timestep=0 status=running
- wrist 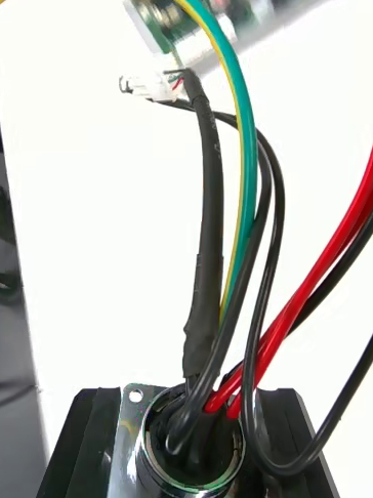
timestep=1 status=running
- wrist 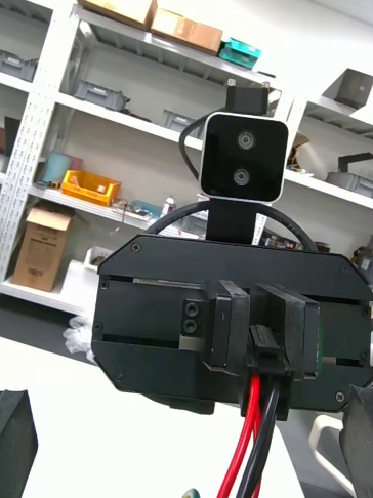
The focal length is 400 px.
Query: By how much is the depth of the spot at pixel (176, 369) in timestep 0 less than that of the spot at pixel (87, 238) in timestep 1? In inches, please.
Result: 92.1
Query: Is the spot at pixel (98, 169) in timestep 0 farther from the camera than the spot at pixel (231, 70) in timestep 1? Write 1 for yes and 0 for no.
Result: 0
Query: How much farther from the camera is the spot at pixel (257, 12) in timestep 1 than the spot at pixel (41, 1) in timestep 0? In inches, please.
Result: 75.8
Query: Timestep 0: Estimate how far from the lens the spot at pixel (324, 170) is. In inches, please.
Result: 16.3
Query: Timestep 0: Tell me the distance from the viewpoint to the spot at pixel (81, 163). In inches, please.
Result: 21.6
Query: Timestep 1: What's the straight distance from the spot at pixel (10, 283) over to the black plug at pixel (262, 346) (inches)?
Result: 102.7
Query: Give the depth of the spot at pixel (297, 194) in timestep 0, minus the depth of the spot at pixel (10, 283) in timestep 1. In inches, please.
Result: -81.1
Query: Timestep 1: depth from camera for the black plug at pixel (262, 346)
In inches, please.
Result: 4.2
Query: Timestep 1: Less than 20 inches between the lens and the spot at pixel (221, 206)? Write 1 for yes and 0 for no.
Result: 1
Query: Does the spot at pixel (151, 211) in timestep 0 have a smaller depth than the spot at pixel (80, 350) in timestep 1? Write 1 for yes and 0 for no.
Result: 1
